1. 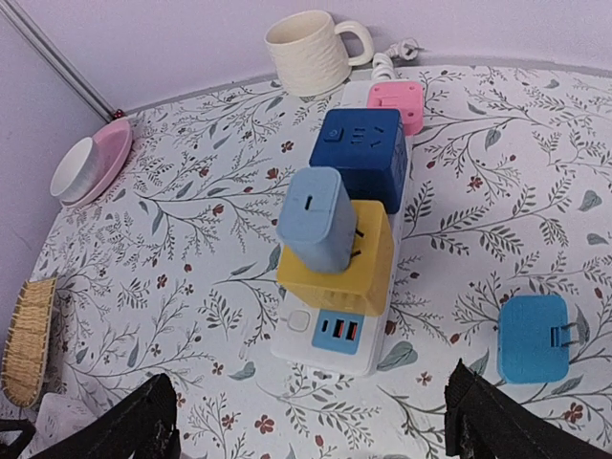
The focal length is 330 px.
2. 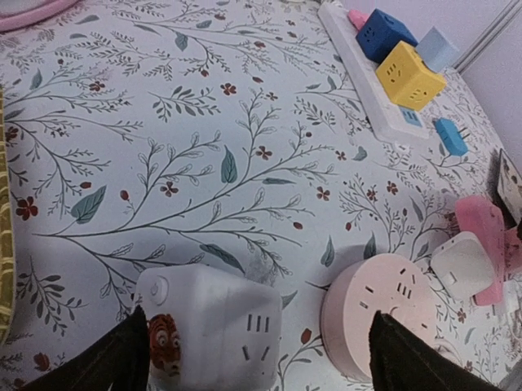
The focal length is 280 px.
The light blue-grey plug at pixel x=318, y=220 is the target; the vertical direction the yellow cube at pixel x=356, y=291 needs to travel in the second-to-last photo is up.
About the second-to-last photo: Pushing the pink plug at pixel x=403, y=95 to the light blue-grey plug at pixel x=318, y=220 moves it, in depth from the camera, closer
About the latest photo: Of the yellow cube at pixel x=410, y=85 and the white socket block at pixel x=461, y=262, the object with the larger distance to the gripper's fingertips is the yellow cube.
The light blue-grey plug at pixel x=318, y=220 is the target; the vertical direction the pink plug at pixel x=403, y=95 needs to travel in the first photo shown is down.
